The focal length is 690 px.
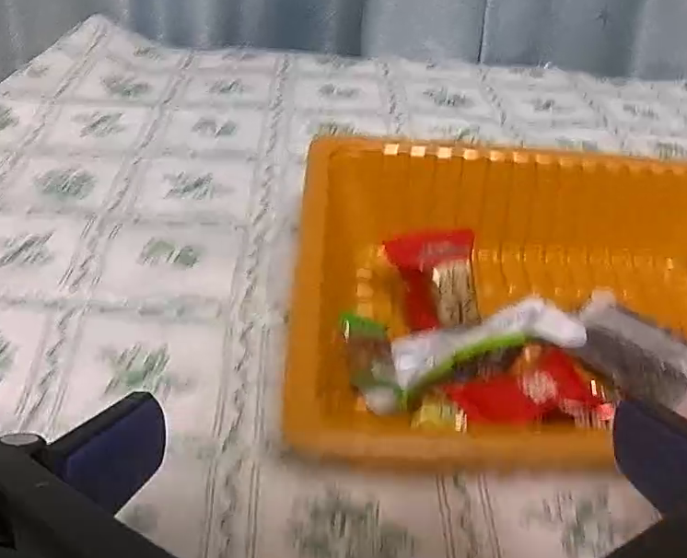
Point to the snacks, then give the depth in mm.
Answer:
(498,340), 329 mm

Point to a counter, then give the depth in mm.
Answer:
[58, 238], 415 mm

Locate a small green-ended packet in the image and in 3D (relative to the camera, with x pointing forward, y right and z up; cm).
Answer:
(363, 336), at (32.8, 0.9, -2.7)

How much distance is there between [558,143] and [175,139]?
0.318 metres

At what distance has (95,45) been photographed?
641 mm

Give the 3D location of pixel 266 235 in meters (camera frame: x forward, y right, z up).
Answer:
(0.434, -0.049, 0.027)

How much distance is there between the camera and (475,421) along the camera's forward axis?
0.304 meters

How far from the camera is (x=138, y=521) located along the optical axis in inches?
10.77

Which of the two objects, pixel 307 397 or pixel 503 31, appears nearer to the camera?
pixel 307 397

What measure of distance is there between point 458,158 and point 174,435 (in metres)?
0.221

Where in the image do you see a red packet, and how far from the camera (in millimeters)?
[430,261], 345 millimeters

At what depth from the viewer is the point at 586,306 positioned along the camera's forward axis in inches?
14.21

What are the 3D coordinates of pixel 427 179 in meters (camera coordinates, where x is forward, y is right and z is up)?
(0.399, 0.049, 0.059)

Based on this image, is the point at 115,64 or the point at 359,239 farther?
the point at 115,64

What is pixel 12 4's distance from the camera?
685 mm

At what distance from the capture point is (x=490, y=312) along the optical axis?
15.24 inches

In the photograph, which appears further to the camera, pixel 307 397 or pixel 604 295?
pixel 604 295

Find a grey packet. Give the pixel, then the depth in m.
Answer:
(646, 354), 0.321 m

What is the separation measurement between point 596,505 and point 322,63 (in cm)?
52.7

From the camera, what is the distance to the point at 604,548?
0.273 meters

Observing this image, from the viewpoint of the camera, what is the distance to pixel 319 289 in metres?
0.302

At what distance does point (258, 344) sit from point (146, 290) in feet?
0.252
